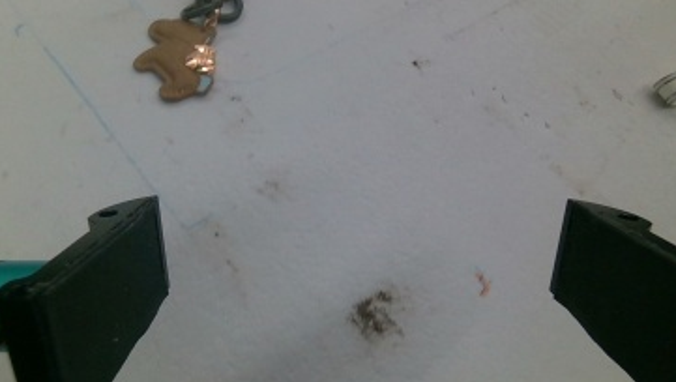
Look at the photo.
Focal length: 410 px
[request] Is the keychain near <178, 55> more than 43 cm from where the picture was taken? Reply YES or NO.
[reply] NO
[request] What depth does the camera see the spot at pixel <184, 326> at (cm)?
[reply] 15.5 cm
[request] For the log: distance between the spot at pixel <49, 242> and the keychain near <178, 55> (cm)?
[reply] 11.2 cm
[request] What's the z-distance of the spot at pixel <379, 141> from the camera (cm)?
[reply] 22.0 cm
